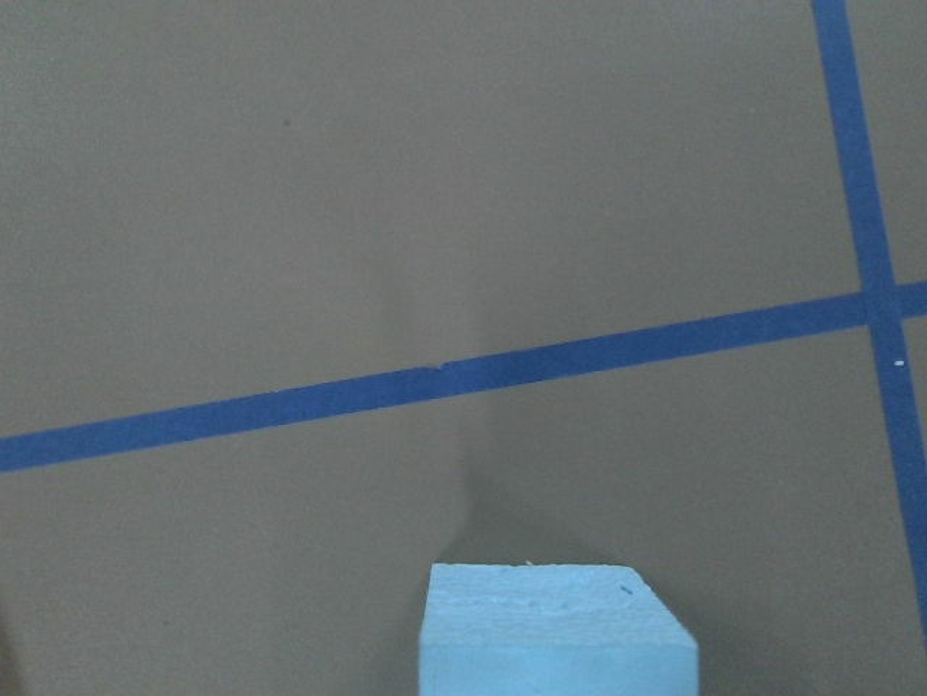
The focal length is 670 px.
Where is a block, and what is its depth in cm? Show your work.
Pixel: (507, 630)
Opposite edges: (422, 630), (685, 630)
Span in the image = 685 - 422 = 263 px
Real span ≈ 5.8 cm
Distance = focal length × real span / span in the image = 670 × 5.8 / 263 = 14.8 cm
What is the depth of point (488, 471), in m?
0.198
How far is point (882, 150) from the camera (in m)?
0.200
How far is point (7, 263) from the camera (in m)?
0.198
